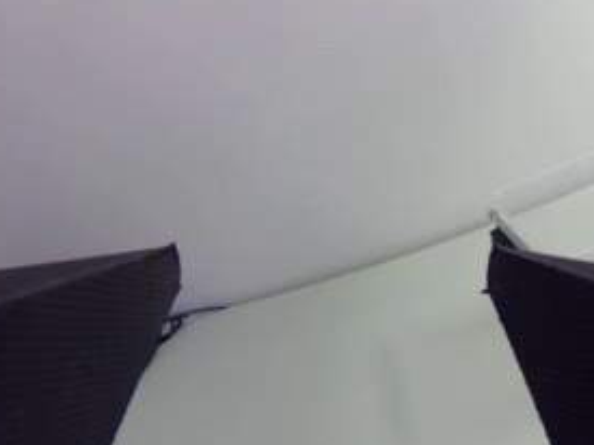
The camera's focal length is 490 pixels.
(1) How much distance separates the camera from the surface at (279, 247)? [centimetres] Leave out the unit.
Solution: 86.3
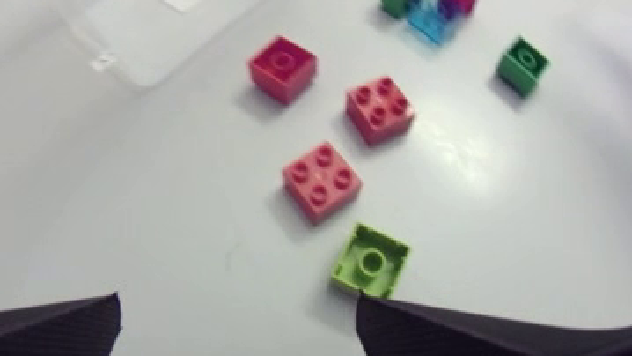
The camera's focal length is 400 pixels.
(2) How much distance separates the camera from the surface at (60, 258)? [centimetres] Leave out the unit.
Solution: 20.5
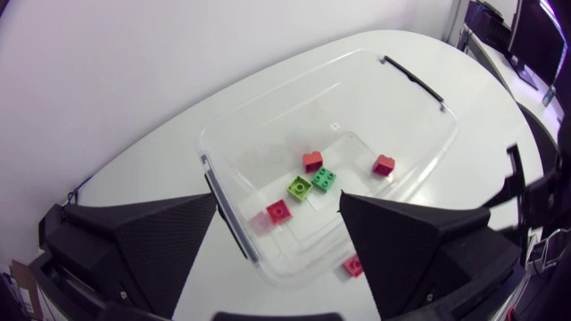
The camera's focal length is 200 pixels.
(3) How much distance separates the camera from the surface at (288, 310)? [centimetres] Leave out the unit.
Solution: 23.8
